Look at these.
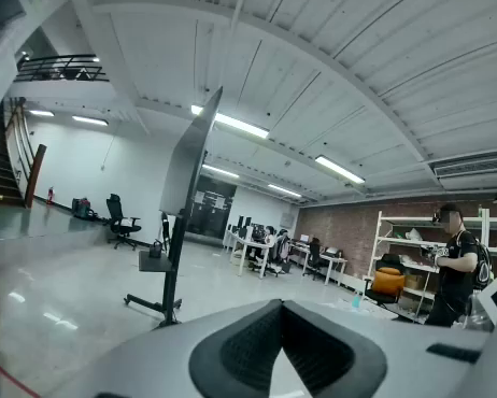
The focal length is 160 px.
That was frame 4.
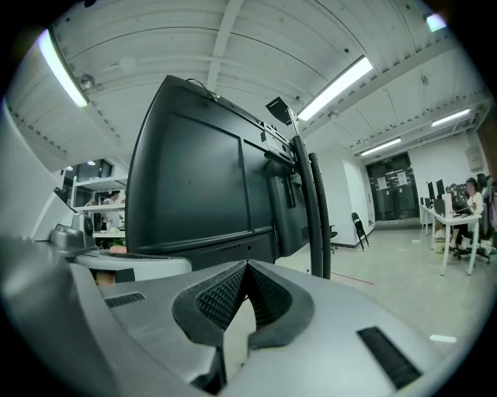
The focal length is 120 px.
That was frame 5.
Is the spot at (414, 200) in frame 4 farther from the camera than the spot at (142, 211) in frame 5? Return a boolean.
True

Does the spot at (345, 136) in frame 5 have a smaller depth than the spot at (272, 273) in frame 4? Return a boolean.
True

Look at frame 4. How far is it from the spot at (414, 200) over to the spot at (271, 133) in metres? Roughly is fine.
3.5 meters

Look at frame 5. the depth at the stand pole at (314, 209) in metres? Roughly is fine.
0.4 meters

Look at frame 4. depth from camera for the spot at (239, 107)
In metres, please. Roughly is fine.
2.6 meters

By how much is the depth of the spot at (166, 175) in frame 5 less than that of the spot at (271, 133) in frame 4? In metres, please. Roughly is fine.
2.9 meters

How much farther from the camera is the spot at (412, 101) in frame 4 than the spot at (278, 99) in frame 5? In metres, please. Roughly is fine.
0.6 meters

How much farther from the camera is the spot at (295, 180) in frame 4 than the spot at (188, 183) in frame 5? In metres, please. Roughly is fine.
4.9 meters

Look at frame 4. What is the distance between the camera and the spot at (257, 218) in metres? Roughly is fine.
5.9 meters

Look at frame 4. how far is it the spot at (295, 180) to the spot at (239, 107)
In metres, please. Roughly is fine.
3.2 meters

